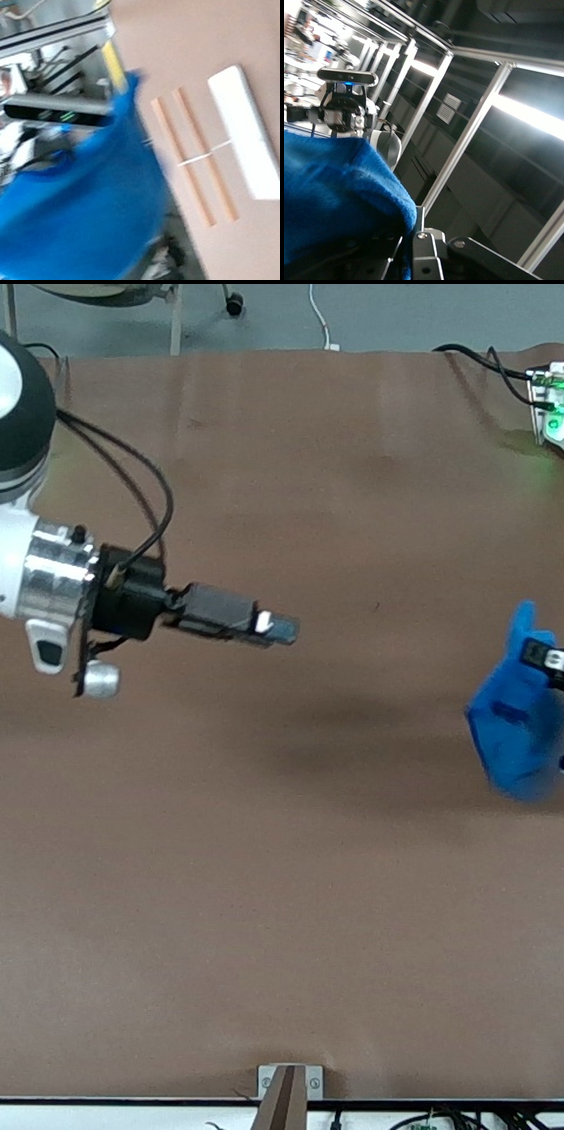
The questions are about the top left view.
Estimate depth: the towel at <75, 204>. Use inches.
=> 14.2 inches
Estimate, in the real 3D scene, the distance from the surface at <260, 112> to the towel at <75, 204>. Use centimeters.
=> 51.8 centimeters
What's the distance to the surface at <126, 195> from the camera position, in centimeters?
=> 38.0 centimeters
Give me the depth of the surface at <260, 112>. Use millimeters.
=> 810 millimeters
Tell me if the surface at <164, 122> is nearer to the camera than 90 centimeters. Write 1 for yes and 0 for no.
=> 0
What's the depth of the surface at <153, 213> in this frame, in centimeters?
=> 39.4 centimeters
